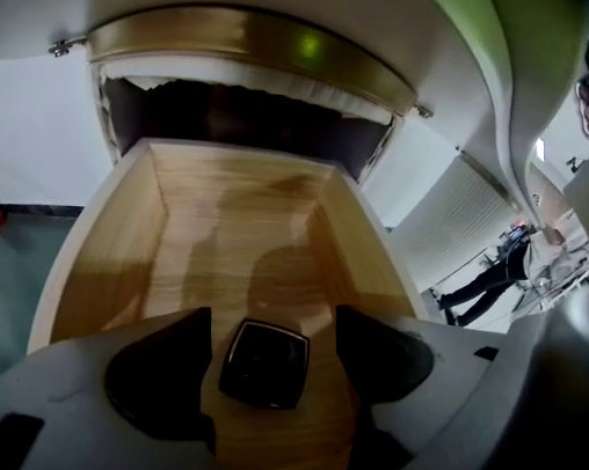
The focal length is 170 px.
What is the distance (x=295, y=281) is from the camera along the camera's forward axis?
0.656 ft

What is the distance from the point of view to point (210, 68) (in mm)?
61

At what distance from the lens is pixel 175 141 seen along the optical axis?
131mm

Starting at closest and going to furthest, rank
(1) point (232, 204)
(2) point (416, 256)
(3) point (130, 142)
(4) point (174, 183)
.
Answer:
(3) point (130, 142) → (4) point (174, 183) → (1) point (232, 204) → (2) point (416, 256)

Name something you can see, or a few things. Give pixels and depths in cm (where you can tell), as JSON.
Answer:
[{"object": "open drawer", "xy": [99, 265]}, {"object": "makeup compact", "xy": [267, 366], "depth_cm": 12.7}]

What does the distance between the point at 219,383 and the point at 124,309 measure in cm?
9.7

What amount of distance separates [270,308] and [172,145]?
189 mm

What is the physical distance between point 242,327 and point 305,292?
81 mm

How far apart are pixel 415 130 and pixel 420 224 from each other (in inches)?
15.07

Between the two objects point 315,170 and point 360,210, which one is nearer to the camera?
point 360,210

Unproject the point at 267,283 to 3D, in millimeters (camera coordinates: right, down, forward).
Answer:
(-29, 53, 188)

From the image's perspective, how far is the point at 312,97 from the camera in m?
0.087

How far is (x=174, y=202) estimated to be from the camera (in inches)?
6.95

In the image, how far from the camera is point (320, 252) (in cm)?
21.8

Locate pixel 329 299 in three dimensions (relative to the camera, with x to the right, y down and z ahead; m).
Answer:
(0.041, 0.073, 0.196)

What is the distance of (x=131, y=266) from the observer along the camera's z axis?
110 mm

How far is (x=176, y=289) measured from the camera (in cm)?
14.8

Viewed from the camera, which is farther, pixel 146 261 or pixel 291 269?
pixel 291 269
